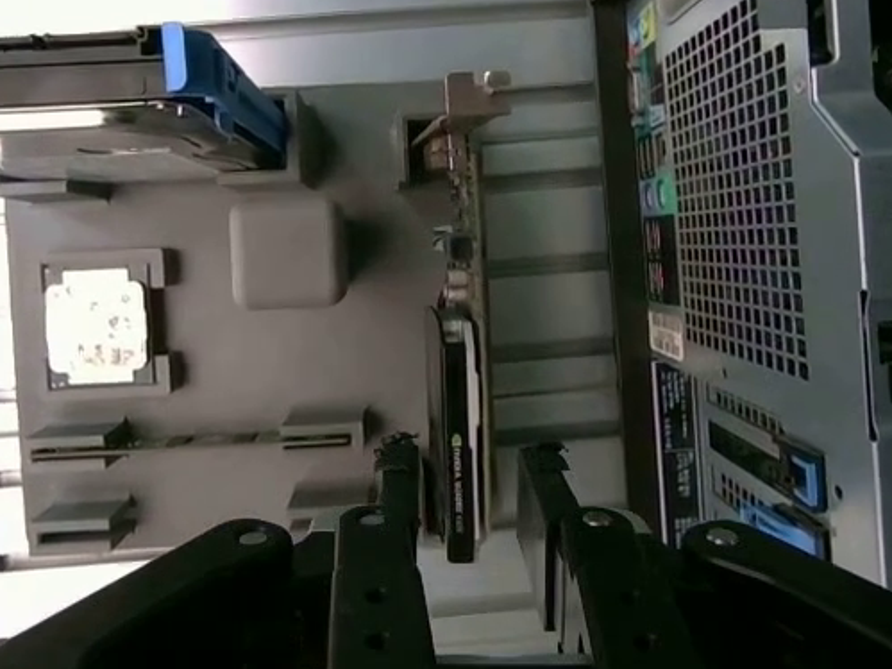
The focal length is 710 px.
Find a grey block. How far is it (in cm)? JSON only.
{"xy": [290, 249], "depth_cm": 18.2}
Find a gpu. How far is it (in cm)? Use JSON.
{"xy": [460, 430], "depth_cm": 24.9}
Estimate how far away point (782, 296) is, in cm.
20.0
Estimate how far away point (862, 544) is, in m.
0.171
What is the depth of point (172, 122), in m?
0.184
